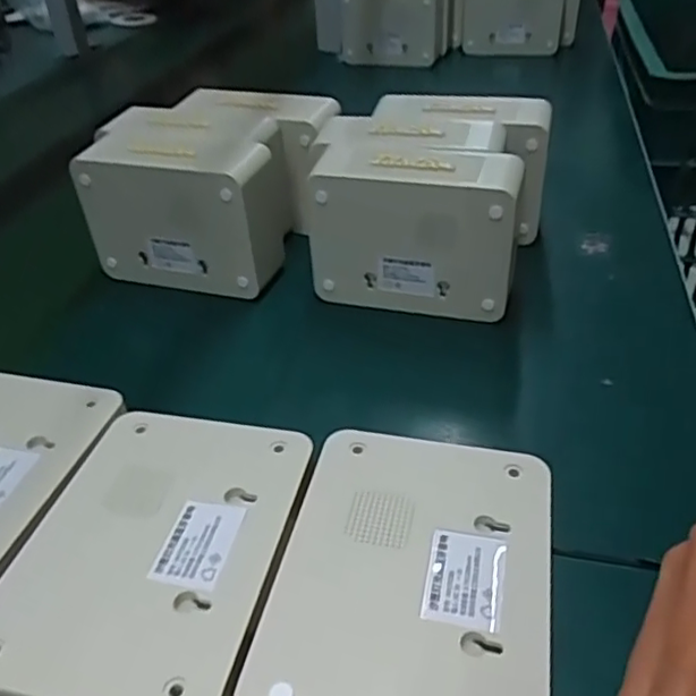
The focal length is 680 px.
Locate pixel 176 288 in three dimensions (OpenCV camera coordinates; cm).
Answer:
(-13.3, -4.6, 53.1)

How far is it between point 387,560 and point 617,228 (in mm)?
394

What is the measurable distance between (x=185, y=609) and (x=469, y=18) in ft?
3.149

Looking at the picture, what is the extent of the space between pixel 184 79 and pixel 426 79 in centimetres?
74.1

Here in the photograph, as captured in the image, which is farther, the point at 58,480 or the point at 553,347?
the point at 553,347

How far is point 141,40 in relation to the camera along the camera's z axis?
4.519ft

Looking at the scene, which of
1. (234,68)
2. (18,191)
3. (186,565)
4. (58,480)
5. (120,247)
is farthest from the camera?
(234,68)

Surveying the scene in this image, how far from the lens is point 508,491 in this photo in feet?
0.970

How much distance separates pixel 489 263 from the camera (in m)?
0.451

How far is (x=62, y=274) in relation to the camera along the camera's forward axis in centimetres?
110.0

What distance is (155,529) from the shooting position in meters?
0.285

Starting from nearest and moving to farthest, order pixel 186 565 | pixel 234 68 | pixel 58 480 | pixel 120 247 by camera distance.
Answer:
1. pixel 186 565
2. pixel 58 480
3. pixel 120 247
4. pixel 234 68

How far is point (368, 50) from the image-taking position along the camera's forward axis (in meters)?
0.969

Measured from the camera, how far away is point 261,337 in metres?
0.487

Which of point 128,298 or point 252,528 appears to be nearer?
point 252,528

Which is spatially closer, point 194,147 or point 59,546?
point 59,546

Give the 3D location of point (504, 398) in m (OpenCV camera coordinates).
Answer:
(0.103, 0.033, 0.448)

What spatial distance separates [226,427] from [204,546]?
0.068 meters

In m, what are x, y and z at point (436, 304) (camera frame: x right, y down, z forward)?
(0.063, -0.031, 0.482)

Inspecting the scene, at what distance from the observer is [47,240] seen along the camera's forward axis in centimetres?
109.5

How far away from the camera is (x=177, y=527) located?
286 mm

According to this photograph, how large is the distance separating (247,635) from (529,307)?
33.4cm

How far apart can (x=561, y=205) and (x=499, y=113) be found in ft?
0.359
